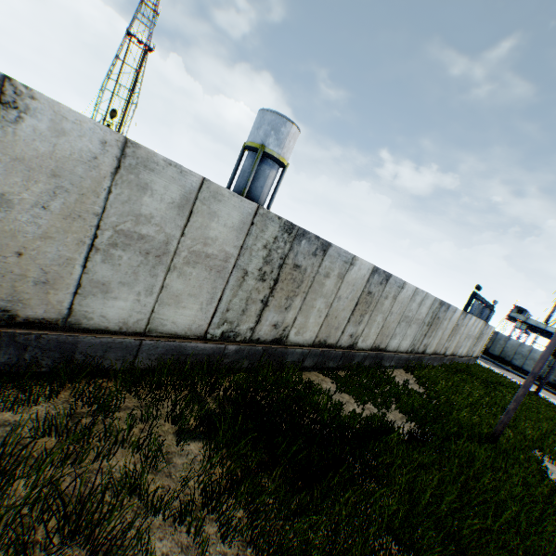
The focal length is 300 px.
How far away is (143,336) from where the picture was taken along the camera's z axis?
17.4ft

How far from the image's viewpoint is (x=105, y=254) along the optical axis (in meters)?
4.42

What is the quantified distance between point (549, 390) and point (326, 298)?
125 ft

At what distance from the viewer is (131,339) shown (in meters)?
5.13

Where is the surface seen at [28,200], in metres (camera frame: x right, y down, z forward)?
(-3.05, -0.94, 3.68)

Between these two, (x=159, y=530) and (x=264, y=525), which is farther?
(x=264, y=525)

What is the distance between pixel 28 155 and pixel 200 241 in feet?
8.12

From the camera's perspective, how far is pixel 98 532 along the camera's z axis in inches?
109

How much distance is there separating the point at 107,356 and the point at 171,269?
1791 millimetres

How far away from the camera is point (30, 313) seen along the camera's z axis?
412cm

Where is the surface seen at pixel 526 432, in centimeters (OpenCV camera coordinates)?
(968, 599, 1133)

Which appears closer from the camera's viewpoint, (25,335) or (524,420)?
(25,335)

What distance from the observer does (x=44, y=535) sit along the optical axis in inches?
109

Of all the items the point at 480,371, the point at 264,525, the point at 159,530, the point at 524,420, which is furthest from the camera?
the point at 480,371

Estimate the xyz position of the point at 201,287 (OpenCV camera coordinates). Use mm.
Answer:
(-1439, 176, 5648)

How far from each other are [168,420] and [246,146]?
85.0 feet

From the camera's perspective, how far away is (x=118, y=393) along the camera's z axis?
4.35 meters

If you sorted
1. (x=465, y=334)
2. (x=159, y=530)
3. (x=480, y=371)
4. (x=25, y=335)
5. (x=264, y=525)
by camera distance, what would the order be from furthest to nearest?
(x=480, y=371), (x=465, y=334), (x=25, y=335), (x=264, y=525), (x=159, y=530)

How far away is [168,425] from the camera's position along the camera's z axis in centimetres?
470

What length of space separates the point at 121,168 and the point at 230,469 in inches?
174

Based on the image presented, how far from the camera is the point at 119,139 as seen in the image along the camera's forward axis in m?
4.01

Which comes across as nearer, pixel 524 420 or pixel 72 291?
pixel 72 291

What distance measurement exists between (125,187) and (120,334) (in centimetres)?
241
